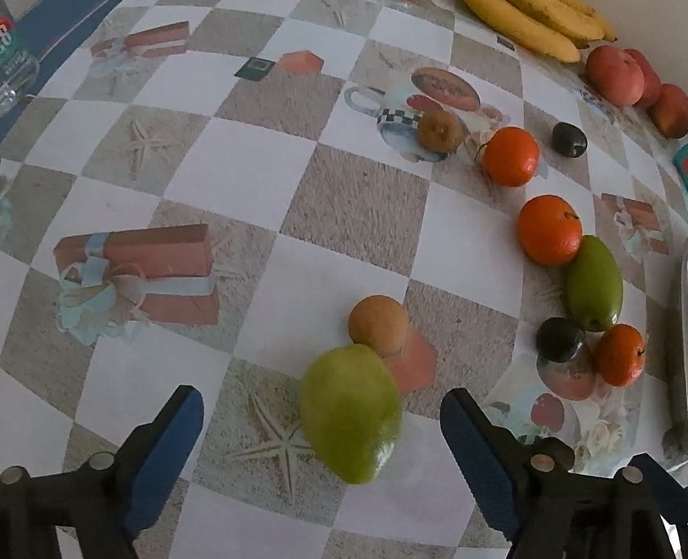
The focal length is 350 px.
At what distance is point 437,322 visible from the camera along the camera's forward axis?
0.542 feet

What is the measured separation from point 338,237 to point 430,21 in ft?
0.801

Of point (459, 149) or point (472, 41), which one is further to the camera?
point (472, 41)

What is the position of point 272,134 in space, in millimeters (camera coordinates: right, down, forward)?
(-39, -83, 185)

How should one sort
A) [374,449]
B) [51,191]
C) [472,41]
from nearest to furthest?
[374,449] < [51,191] < [472,41]

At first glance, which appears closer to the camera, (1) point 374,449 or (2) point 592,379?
(1) point 374,449

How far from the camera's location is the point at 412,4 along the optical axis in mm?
257

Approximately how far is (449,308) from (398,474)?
3.26 inches

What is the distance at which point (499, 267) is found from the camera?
0.180 meters

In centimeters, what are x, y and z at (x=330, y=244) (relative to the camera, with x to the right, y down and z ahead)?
(-0.6, -1.7, 16.8)

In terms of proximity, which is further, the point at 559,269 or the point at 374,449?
the point at 559,269

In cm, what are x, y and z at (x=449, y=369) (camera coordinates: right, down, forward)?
(5.1, 4.3, 15.8)

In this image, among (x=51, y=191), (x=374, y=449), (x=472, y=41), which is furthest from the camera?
(x=472, y=41)

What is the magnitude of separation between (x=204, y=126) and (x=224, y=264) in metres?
0.091

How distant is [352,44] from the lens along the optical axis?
221 millimetres

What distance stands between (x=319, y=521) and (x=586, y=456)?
0.526ft

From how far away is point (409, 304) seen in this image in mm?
166

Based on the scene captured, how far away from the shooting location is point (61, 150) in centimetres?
16.3

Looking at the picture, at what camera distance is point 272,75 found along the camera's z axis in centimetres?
20.0

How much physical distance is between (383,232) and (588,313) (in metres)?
0.124

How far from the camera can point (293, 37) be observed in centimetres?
21.5

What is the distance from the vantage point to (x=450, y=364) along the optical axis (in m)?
0.159

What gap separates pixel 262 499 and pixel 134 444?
8.4 cm
